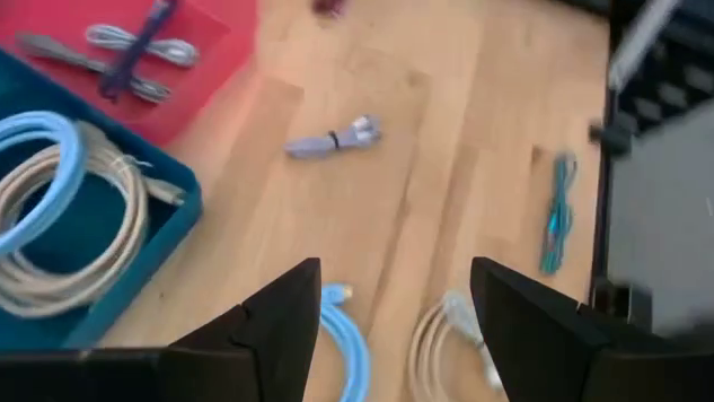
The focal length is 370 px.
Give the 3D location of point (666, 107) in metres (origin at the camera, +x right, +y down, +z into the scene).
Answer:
(0.544, -0.164, 0.631)

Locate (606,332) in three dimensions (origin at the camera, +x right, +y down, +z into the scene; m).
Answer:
(0.043, 0.023, 0.062)

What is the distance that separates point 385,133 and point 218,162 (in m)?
0.185

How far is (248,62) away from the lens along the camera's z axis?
42.1cm

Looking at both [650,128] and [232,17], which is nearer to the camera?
[232,17]

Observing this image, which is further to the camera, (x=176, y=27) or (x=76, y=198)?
(x=176, y=27)

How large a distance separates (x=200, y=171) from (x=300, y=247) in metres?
0.129

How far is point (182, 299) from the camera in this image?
333mm

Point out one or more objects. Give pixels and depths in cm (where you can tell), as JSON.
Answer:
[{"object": "coil", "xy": [345, 338], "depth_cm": 32.7}, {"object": "grey cable", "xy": [334, 140]}]

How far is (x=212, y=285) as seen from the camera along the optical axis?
1.122 feet

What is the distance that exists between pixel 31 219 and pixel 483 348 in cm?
39.5

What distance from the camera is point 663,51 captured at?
557 mm

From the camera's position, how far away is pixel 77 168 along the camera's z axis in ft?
0.964

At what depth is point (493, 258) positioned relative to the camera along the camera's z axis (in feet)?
1.300

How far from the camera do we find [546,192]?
433 mm

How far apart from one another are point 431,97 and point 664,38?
1.315ft

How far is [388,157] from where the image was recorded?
41.3cm

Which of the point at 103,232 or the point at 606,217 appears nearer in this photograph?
the point at 103,232
